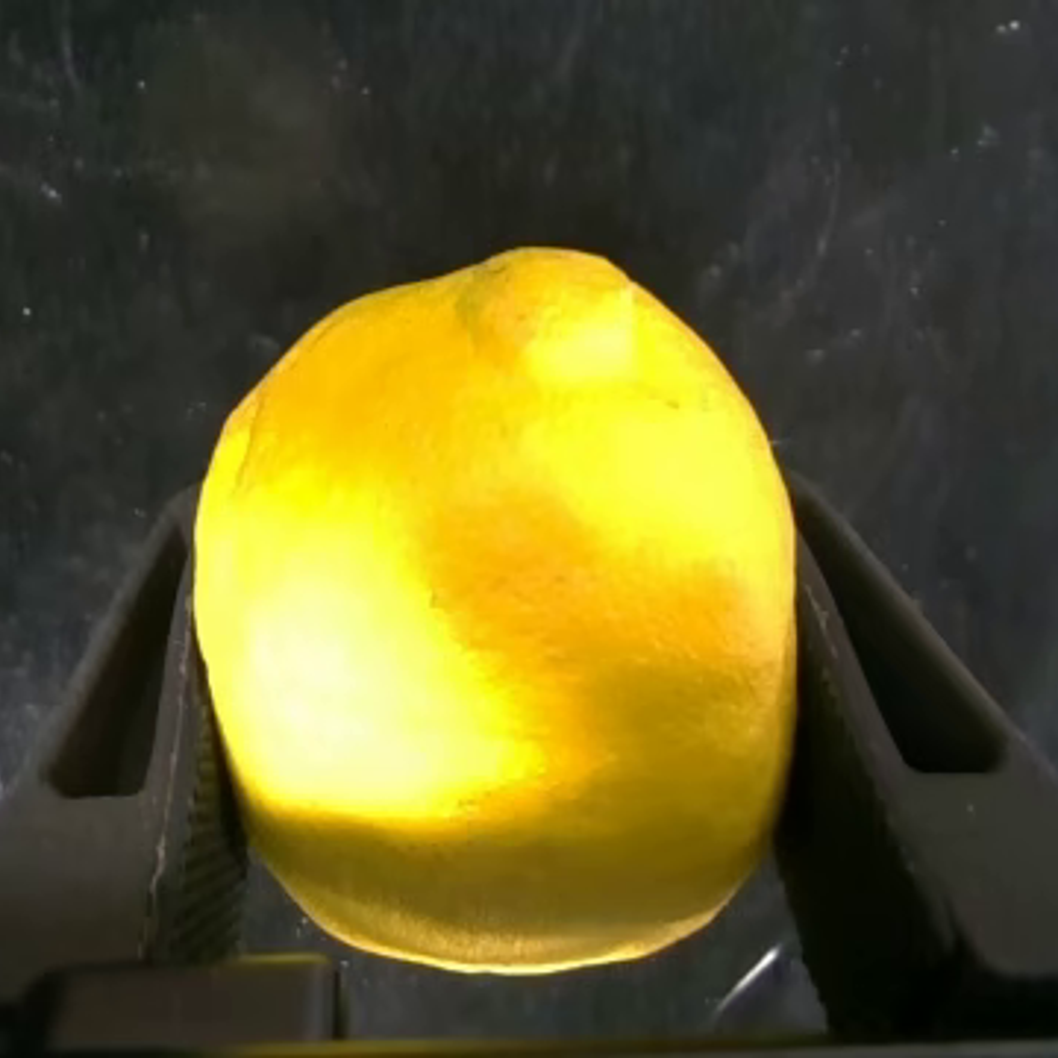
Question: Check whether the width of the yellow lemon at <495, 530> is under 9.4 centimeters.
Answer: Yes

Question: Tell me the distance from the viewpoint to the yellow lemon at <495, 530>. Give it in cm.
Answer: 7.4 centimeters

